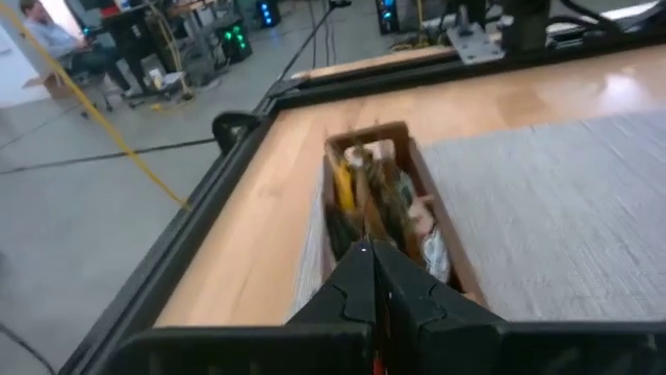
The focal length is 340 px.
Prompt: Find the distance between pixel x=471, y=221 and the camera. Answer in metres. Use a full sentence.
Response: Pixel x=471, y=221 sits 0.256 metres from the camera.

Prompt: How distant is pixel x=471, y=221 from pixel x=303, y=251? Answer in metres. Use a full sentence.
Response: The vector from pixel x=303, y=251 to pixel x=471, y=221 has a length of 0.133 metres.

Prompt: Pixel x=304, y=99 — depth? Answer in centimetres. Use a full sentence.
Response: Relative to the camera, pixel x=304, y=99 sits at a depth of 51.7 centimetres.

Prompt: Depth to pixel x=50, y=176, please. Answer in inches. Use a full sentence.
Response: The depth of pixel x=50, y=176 is 111.9 inches.

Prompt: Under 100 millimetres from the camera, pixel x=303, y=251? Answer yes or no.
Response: no

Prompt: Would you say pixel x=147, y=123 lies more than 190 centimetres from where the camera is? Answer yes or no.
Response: yes

